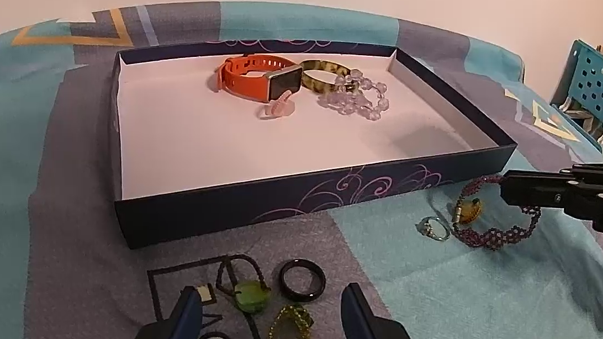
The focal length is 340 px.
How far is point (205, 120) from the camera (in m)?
0.234
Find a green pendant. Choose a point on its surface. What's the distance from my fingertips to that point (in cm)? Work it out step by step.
Where the fingertips would meet: at (269, 295), depth ≈ 13.1 cm
Green pendant: at (250, 295), depth ≈ 14.3 cm
Ahead = object depth - fingertip depth = 14.3 - 13.1 = 1.2 cm
Right of the fingertips ≈ -0.8 cm
Down from the fingertips ≈ 0.3 cm
Straight-line distance = √(ahead² + right² + down²) = √(1.2² + (-0.8)² + 0.3²) = 1.5 cm
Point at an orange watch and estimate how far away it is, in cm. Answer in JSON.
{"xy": [281, 75], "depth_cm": 25.0}
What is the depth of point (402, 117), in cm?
28.1
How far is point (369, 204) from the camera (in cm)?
20.0
